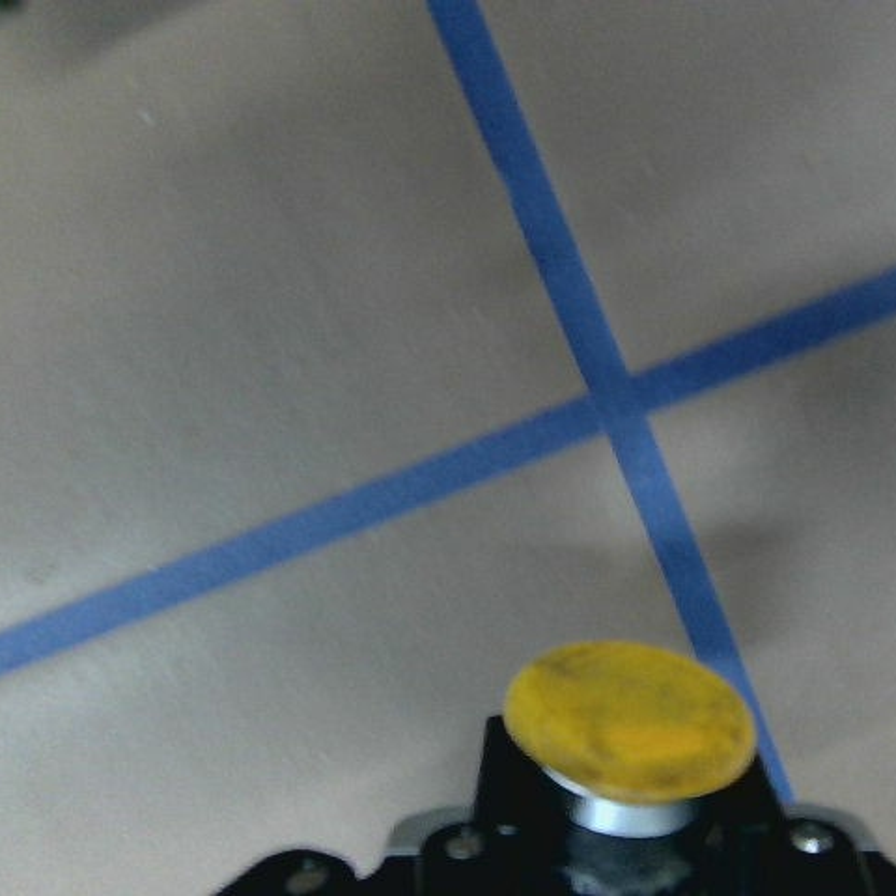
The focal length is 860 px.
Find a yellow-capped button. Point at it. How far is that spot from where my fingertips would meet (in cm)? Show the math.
Where the fingertips would meet: pixel (622, 761), depth ≈ 16.0 cm
Yellow-capped button: pixel (635, 723), depth ≈ 13.4 cm
Ahead = object depth − fingertip depth = 13.4 − 16.0 = -2.6 cm
Right of the fingertips ≈ 0.0 cm
Down from the fingertips ≈ -1.6 cm
Total distance = √(ahead² + right² + down²) = √((-2.6)² + 0.0² + (-1.6)²) = 3.1 cm
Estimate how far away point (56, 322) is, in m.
0.199
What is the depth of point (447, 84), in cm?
18.8
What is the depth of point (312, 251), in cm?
19.5
